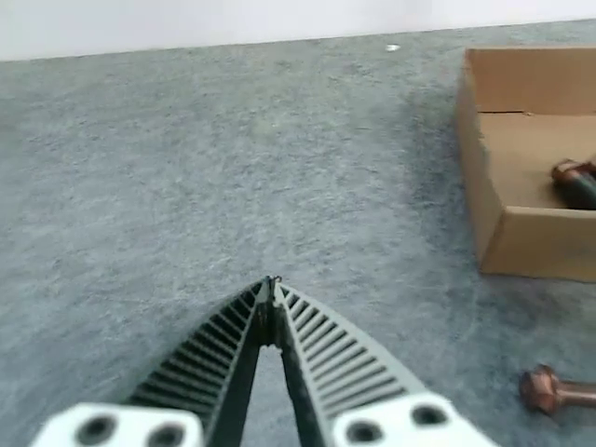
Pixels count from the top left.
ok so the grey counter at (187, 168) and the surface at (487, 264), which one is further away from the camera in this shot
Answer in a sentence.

Between the surface at (487, 264) and the grey counter at (187, 168), the one that lies farther from the camera is the grey counter at (187, 168).

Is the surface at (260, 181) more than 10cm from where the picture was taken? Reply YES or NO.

YES

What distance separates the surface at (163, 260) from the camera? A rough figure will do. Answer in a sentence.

The image puts the surface at (163, 260) at a depth of 26cm.

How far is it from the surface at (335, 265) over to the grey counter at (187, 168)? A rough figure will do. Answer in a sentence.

The distance of the surface at (335, 265) from the grey counter at (187, 168) is about 14cm.

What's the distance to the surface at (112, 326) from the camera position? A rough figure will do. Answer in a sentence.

Relative to the camera, the surface at (112, 326) sits at a depth of 23cm.

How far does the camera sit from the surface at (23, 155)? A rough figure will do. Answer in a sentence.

The depth of the surface at (23, 155) is 34cm.

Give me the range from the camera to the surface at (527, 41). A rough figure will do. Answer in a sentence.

Along the camera's viewing axis, the surface at (527, 41) is 38cm out.

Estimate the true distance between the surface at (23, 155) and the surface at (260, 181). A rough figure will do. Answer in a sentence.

The distance separating the surface at (23, 155) and the surface at (260, 181) is roughly 20cm.

